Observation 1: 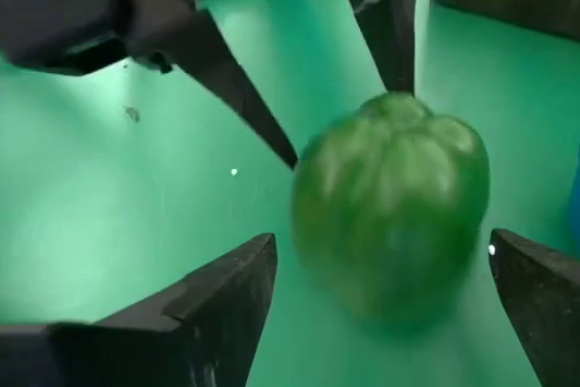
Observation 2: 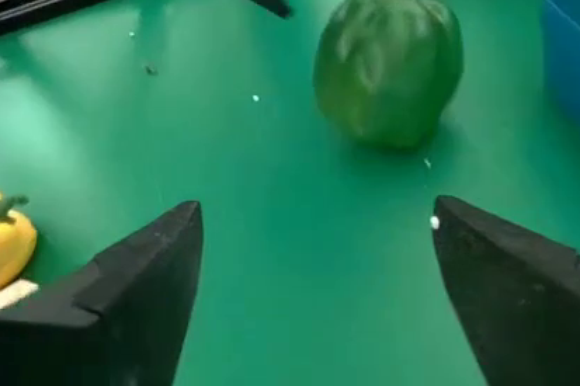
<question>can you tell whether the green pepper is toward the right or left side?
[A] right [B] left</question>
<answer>A</answer>
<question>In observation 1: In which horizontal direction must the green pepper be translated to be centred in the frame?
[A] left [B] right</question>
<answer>A</answer>
